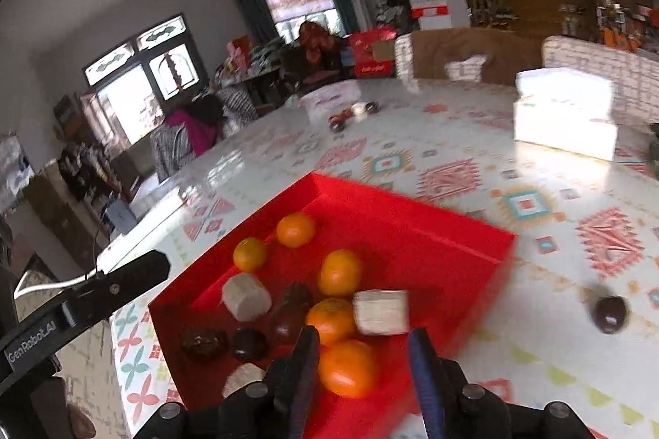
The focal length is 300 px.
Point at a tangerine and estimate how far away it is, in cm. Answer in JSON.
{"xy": [295, 230], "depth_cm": 26.3}
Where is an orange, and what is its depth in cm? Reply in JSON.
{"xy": [348, 371], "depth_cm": 15.3}
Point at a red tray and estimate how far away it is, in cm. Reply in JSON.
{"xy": [450, 261], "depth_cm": 22.4}
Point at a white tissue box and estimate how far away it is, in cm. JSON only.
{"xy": [544, 122], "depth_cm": 29.1}
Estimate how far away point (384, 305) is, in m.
0.178
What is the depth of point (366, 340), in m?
0.193
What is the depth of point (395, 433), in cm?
14.7
